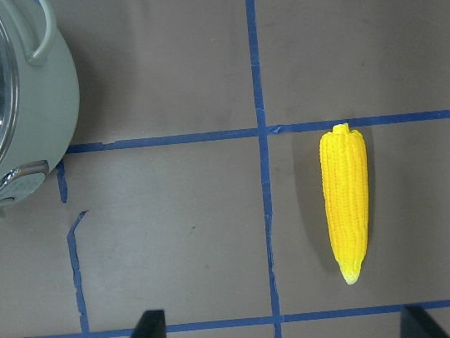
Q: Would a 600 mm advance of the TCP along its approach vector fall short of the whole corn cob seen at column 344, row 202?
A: nope
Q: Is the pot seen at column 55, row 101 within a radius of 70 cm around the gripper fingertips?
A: yep
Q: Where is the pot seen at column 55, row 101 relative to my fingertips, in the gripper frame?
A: left by 20.2 cm, up by 10.8 cm, forward by 21.8 cm
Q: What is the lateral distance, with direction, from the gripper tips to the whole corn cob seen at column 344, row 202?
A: right by 8.8 cm
